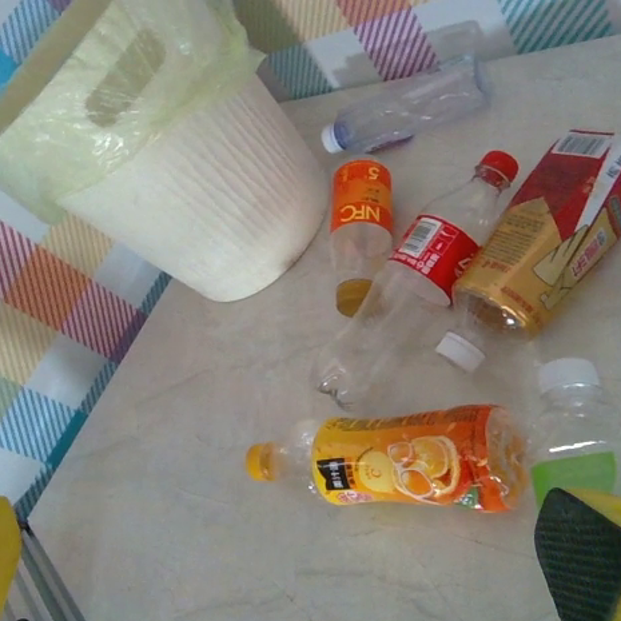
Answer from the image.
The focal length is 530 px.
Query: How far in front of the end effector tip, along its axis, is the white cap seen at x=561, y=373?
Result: I'd say 19.6 centimetres.
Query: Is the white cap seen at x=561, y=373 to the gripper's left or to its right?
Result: Pretty sure it's right.
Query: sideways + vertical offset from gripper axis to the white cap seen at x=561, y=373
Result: The sideways and vertical offset from the gripper's axis to the white cap seen at x=561, y=373 is 17.1 centimetres right and 9.1 centimetres down.
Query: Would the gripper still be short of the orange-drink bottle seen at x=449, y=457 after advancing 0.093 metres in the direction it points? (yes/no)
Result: yes
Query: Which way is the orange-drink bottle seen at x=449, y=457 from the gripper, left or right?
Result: For the orange-drink bottle seen at x=449, y=457, it's right.
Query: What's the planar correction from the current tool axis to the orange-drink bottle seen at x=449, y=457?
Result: It's 10.3 centimetres right and 13.3 centimetres down in the gripper's frame.
